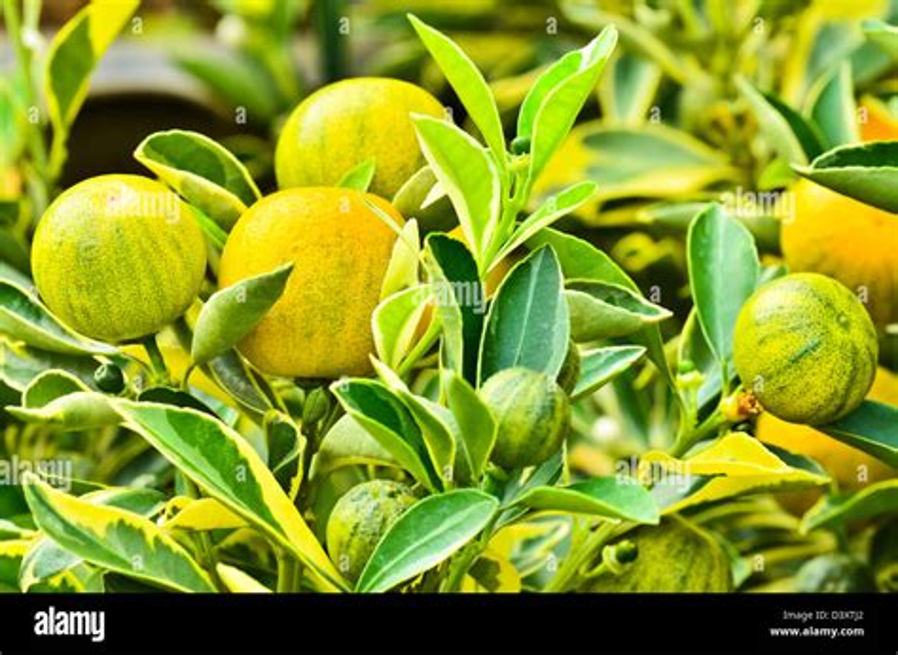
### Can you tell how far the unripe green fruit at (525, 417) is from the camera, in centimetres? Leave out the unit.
50.4

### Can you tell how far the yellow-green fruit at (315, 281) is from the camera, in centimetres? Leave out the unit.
53.3

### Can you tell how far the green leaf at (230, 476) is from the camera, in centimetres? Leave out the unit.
52.4

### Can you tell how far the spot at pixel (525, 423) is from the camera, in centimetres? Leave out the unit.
50.4

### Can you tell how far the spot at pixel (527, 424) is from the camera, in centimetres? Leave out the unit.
50.4

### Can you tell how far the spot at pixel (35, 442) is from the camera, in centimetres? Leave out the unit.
69.6

